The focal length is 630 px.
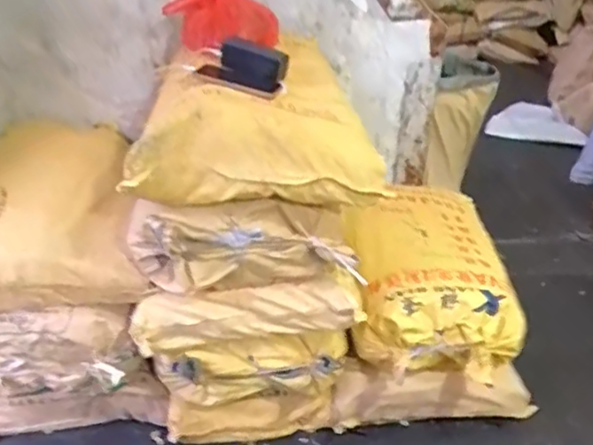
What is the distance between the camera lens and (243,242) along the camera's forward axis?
118.2 cm

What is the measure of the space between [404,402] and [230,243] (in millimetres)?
577

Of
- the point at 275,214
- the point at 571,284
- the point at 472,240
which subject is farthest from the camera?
the point at 571,284

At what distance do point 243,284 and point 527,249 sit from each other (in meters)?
1.273

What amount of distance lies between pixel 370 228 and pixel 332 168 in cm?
45.2

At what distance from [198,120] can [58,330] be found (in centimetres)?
51.0

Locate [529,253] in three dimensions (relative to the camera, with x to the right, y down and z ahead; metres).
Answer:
(0.784, 0.103, 2.128)

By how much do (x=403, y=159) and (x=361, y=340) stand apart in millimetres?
618

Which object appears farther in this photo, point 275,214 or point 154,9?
point 154,9

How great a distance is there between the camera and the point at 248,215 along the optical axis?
1.173 m

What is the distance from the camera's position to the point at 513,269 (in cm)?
205.9

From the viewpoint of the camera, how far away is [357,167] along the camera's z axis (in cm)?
125.4

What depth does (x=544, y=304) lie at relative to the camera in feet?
6.577

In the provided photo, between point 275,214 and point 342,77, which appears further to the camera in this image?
point 342,77

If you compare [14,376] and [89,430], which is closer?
[14,376]

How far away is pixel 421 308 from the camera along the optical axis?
4.354 feet

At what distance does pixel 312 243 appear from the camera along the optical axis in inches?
46.89

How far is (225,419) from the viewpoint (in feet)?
4.544

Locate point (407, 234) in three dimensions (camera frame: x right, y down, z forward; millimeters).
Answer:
(294, 32, 1682)

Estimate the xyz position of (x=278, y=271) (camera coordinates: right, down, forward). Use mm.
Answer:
(-35, 96, 1241)

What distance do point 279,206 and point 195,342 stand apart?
335 millimetres

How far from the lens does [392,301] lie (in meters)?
1.330

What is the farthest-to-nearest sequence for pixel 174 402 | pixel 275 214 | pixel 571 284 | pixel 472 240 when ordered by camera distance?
pixel 571 284 > pixel 472 240 > pixel 174 402 > pixel 275 214
